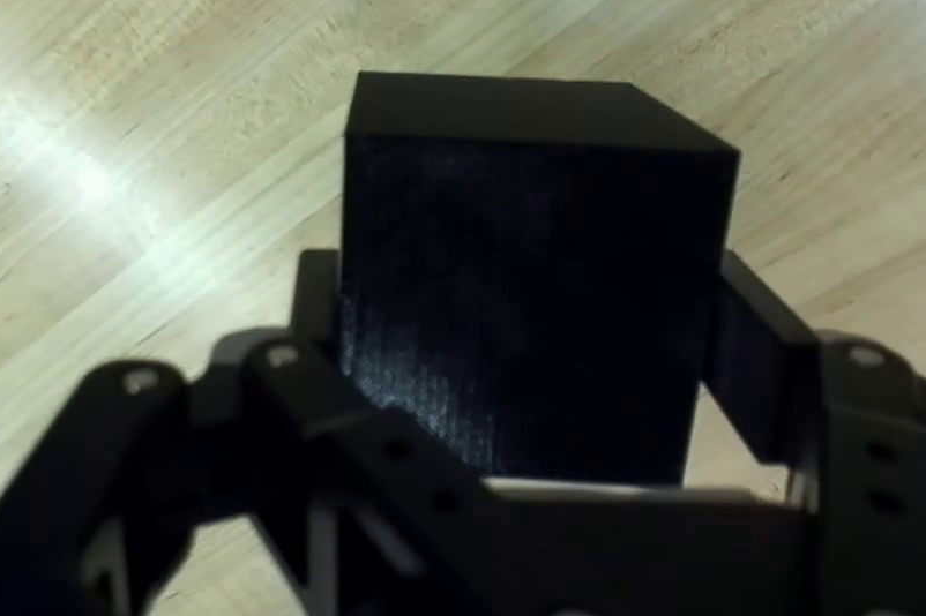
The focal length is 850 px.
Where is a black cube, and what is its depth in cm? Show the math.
Pixel: (537, 248)
Endpoints: (340, 265), (712, 289)
Apparent span = √((712 − 340)² + (289 − 265)²) = 373 px
Physical span ≈ 6.4 cm
Distance = focal length × physical span / apparent span = 850 × 6.4 / 373 = 14.6 cm
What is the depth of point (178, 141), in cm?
31.4
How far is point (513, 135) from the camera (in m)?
0.143
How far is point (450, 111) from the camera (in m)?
0.161
